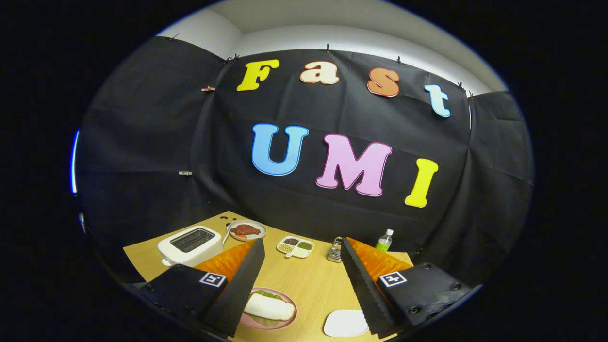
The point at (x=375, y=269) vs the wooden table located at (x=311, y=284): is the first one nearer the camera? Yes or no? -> Yes
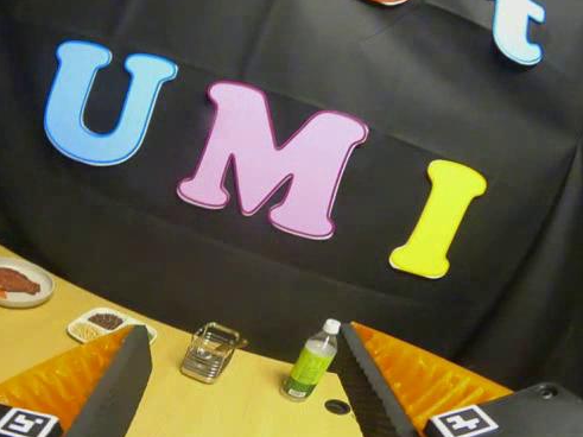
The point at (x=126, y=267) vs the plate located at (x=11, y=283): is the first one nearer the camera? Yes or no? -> No
